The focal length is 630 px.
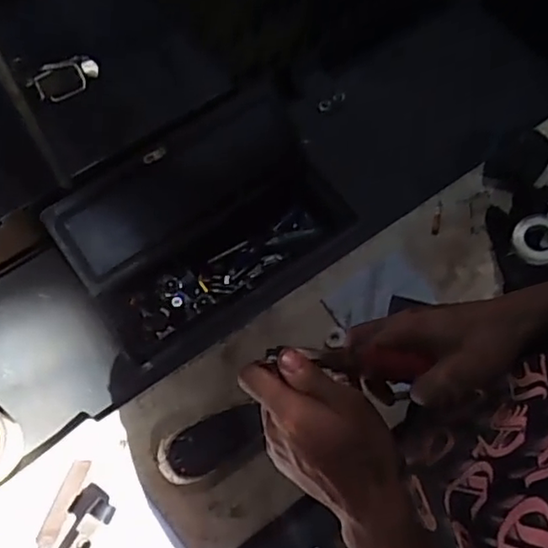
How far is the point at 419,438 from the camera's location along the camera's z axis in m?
0.529

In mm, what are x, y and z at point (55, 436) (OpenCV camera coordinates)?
(-266, 197, 745)

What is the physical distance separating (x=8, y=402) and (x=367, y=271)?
478mm

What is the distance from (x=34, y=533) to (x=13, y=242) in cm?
40.6

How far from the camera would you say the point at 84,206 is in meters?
0.779

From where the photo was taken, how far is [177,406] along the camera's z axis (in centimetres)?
73.9

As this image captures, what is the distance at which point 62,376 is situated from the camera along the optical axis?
2.548 feet

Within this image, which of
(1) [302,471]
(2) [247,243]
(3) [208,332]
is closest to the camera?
(1) [302,471]

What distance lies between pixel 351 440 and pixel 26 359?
1.679ft

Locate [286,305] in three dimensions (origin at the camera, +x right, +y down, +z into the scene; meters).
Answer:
(0.016, 0.041, 0.797)

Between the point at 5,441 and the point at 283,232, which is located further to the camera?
the point at 283,232

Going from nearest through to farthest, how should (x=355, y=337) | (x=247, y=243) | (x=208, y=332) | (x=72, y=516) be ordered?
(x=355, y=337) < (x=72, y=516) < (x=208, y=332) < (x=247, y=243)

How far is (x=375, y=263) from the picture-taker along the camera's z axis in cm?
80.1

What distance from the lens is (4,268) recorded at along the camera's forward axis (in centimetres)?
85.9

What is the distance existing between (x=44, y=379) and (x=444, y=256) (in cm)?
53.2

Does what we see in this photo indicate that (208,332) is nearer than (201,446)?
No

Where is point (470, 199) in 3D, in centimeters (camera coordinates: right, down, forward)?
(26.1, -9.9, 84.9)

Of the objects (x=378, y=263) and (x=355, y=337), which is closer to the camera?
(x=355, y=337)

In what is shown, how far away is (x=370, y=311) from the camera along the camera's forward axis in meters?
0.787

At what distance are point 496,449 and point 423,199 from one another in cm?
50.2

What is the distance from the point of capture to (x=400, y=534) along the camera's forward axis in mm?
411

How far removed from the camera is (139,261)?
2.816ft

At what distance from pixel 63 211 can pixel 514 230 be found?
56.4 centimetres
